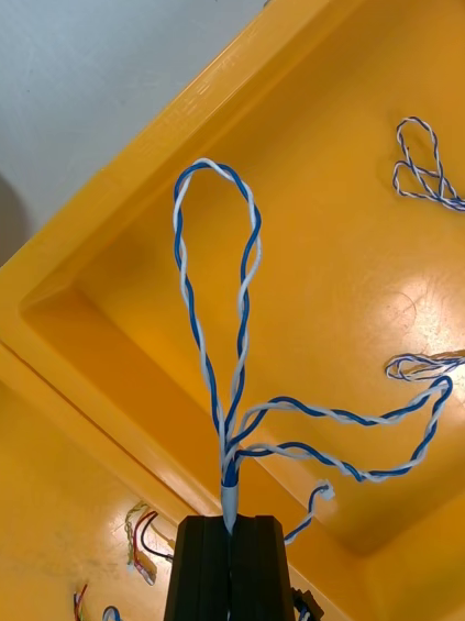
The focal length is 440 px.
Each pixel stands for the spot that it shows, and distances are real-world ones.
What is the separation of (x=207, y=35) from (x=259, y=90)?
3.9 centimetres

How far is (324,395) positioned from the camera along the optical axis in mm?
290

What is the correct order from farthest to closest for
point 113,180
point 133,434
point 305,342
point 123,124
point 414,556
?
point 414,556 > point 305,342 > point 123,124 > point 133,434 > point 113,180

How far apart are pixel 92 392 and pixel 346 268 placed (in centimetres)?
16.2

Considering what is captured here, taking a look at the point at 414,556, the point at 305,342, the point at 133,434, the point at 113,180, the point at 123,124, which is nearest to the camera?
the point at 113,180

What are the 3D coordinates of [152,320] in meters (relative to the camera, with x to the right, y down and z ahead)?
(-0.050, 0.006, 0.272)

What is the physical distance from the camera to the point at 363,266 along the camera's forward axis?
266mm

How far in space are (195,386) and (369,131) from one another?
186 millimetres

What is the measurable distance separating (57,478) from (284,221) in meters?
0.235

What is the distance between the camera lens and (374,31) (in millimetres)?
230

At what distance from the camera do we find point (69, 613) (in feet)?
1.104

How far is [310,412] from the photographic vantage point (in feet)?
0.949

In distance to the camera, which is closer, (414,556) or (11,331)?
(11,331)

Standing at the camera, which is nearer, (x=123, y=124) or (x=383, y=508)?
(x=123, y=124)

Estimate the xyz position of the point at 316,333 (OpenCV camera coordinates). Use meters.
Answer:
(0.053, 0.015, 0.277)

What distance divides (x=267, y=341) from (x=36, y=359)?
136 millimetres

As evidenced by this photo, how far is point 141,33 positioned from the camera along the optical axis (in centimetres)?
23.0

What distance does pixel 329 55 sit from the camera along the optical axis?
0.765 feet

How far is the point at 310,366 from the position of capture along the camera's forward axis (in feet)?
0.930

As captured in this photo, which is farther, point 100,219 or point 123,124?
point 123,124

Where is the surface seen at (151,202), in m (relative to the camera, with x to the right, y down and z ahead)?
(-0.047, -0.062, 0.251)

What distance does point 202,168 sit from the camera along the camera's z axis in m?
0.246

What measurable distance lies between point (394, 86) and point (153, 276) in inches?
6.79
